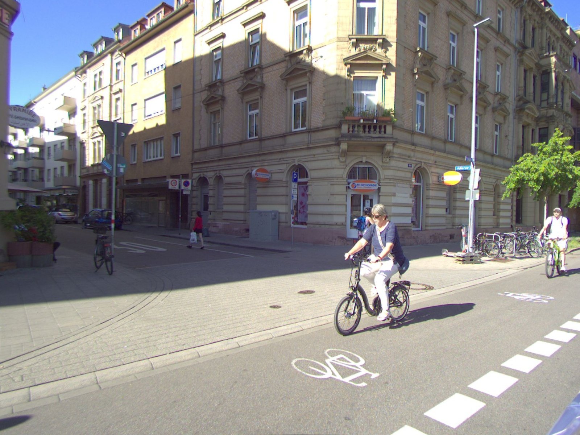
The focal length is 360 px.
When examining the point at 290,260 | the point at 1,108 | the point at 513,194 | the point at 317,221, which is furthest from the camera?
the point at 513,194

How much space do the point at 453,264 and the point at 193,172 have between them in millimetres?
17907

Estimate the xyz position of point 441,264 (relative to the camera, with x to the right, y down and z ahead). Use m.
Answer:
(4.76, 1.40, 11.14)

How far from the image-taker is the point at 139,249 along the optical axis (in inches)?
557

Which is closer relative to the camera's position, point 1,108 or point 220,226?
point 1,108

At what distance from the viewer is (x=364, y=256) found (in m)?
4.72

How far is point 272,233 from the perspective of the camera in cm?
1808

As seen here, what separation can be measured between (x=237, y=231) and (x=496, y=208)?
16.3 metres

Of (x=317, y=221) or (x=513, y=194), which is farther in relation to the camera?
(x=513, y=194)

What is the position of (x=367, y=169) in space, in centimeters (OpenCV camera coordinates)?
(439, -260, 2017)

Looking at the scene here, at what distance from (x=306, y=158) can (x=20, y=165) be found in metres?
54.0

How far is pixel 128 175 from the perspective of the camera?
30.8 metres

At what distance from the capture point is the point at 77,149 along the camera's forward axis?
1560 inches

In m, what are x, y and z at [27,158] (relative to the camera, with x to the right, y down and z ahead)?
(-35.09, -7.64, 49.42)

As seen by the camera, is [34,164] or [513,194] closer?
[513,194]

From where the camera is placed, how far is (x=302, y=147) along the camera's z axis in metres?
17.4

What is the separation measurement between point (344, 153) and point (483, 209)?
11114 millimetres

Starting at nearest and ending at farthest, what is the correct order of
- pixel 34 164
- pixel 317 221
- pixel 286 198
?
pixel 317 221, pixel 286 198, pixel 34 164

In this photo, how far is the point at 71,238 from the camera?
18331 mm

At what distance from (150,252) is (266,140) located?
28.6 feet

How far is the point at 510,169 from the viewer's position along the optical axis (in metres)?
23.6

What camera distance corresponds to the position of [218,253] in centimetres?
1331

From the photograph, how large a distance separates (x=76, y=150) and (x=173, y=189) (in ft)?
68.3
